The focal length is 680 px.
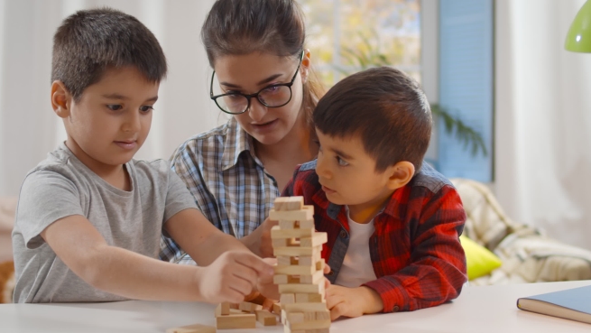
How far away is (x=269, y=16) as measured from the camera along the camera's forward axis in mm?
1671

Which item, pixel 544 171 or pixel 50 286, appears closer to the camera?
pixel 50 286

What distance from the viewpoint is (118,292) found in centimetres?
113

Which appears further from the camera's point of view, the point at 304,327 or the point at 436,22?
the point at 436,22

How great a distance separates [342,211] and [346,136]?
18 centimetres

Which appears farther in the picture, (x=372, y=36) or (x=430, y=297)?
(x=372, y=36)

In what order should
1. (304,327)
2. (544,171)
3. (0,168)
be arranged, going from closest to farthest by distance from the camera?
(304,327), (0,168), (544,171)

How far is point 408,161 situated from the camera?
135 cm

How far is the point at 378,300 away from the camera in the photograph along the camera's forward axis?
1212mm

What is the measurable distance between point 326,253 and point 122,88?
21.1 inches

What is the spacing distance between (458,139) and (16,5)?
8.08ft

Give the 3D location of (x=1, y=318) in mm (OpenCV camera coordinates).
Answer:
(-507, 261, 1150)

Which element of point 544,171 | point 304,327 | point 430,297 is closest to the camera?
point 304,327

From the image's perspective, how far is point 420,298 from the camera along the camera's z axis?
1.24 meters

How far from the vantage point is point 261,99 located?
1.63 meters

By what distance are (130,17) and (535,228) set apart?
255 cm

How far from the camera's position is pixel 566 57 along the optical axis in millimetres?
3685

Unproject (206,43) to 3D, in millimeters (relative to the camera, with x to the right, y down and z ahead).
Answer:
(-236, -324, 1779)

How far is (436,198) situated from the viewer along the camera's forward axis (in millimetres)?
1327

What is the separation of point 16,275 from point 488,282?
214 centimetres

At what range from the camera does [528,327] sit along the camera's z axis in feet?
3.68

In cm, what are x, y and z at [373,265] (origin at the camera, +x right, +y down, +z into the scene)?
(15, 20, 135)

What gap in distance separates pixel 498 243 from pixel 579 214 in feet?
2.27
